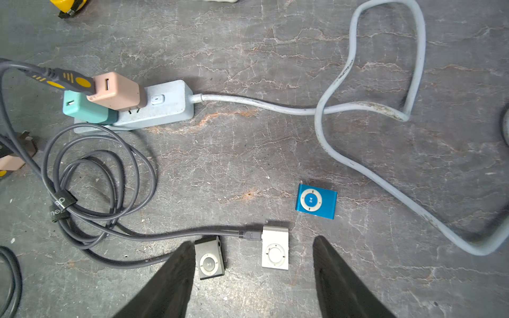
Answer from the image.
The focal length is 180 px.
1. Gripper tips nearest to the power strip seen at (170, 107) or the teal adapter seen at (80, 108)?
the power strip
